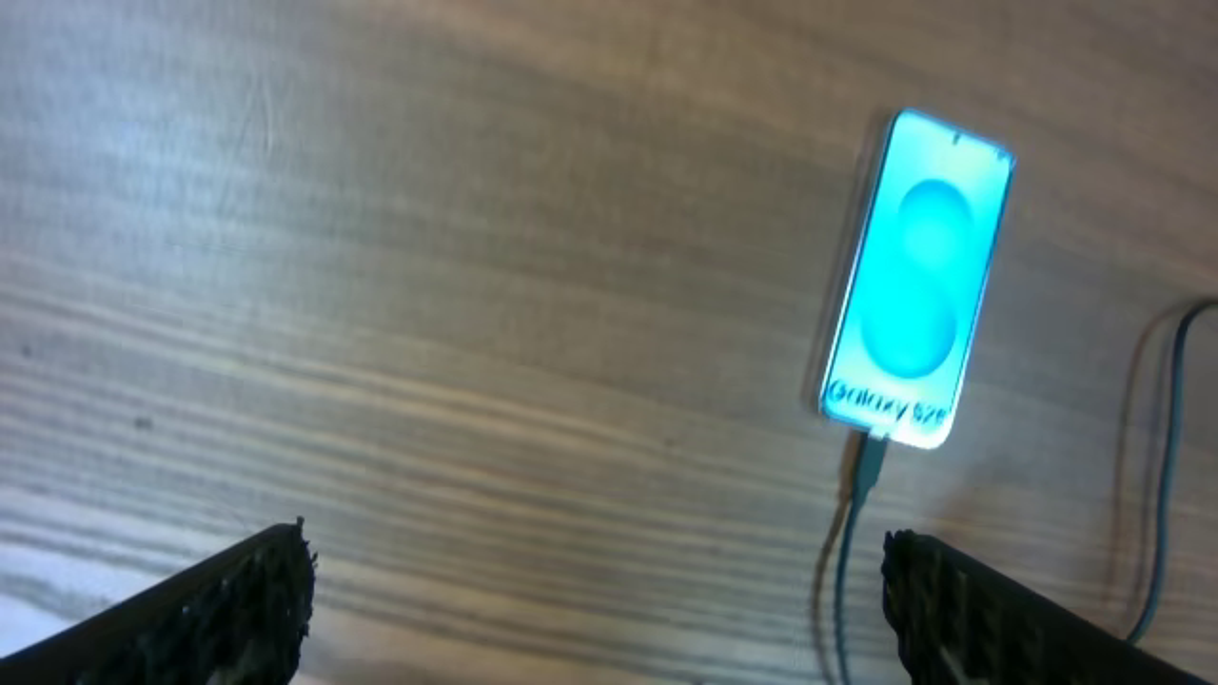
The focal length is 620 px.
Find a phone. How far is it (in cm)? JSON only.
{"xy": [910, 307], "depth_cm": 28.5}
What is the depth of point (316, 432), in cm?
23.5
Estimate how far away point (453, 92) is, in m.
0.243
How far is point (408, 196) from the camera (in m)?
0.240
